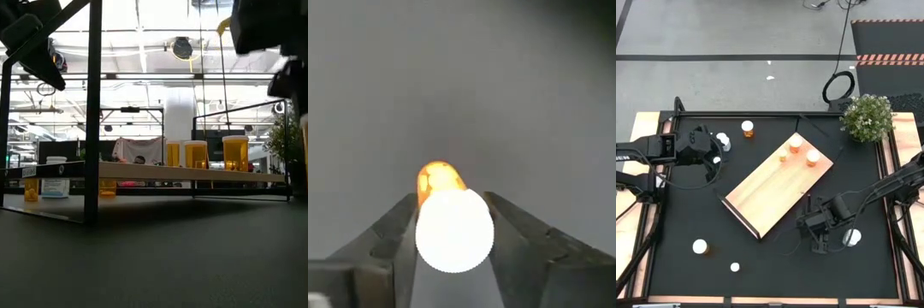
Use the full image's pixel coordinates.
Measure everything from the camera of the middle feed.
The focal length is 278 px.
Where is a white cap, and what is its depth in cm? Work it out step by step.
Pixel: (455, 230)
Edges: (455, 190), (455, 272)
Apparent size = 272 − 190 = 82 px
Actual size ≈ 2.7 cm
Depth = focal length × actual size / apparent size = 278 × 2.7 / 82 = 9.2 cm
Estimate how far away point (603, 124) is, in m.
0.159
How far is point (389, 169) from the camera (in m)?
0.181
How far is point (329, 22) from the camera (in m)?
0.172
